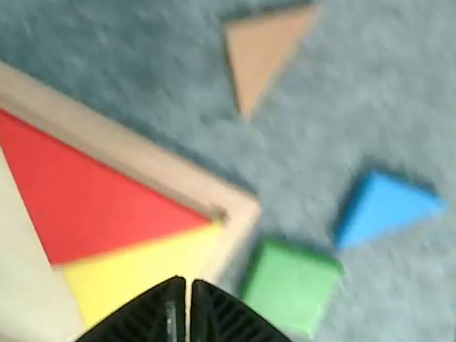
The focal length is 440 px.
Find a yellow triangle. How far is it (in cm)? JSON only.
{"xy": [138, 271], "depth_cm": 18.1}
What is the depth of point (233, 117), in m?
0.173
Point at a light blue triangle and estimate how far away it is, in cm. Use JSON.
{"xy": [380, 208], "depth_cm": 17.4}
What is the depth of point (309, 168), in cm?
17.8
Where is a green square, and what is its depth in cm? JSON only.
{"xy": [292, 287], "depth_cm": 18.4}
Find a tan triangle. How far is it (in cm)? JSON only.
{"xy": [260, 48], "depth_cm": 15.7}
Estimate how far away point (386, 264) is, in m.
0.190
